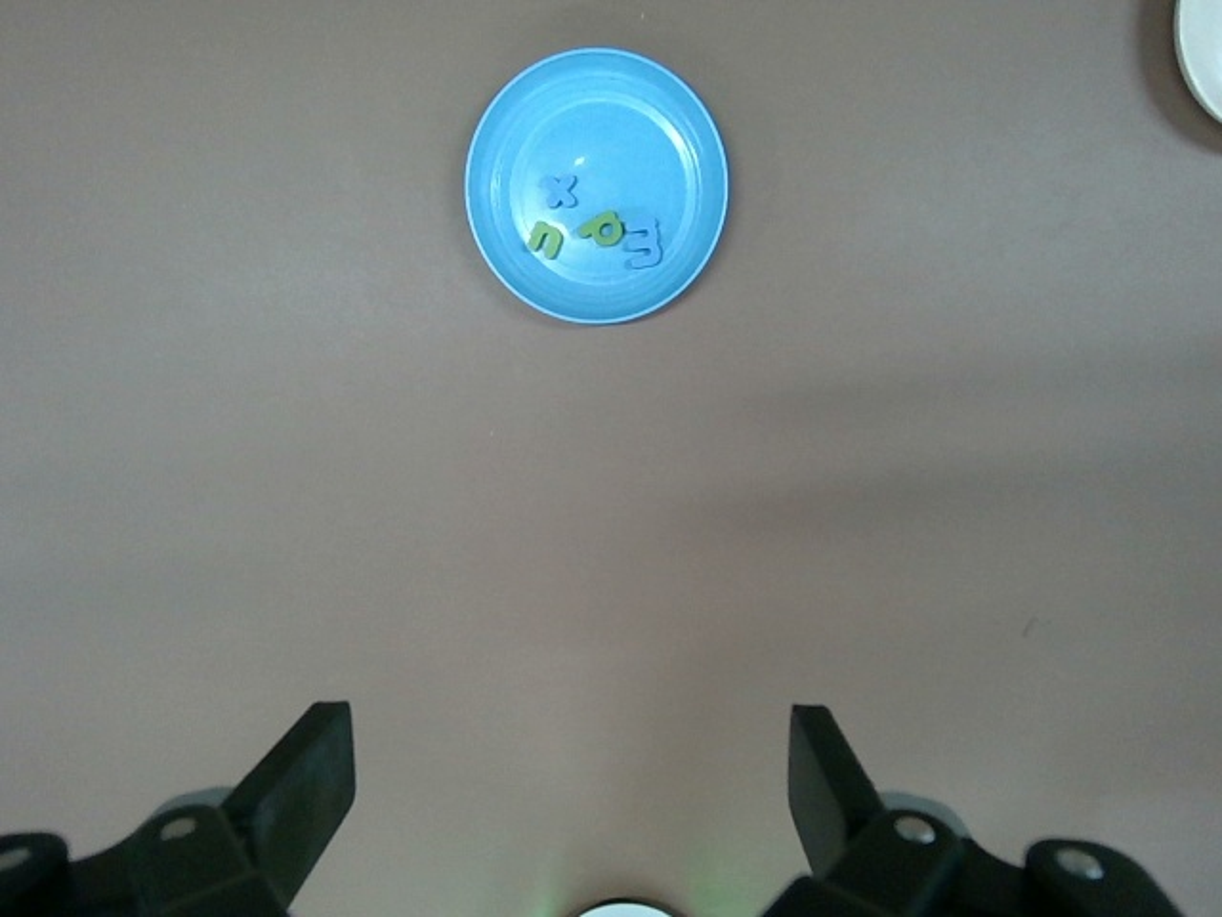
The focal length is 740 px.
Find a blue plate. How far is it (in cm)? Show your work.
Pixel: (506, 134)
Endpoints: (596, 48), (596, 323)
Apparent size = 323 - 48 = 275 px
Actual size ~ 20.0 cm
Distance from the camera = focal length * actual size / apparent size = 740 * 20.0 / 275 = 53.8 cm
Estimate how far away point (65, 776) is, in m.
0.681
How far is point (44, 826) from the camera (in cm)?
69.0
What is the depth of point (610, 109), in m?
0.562
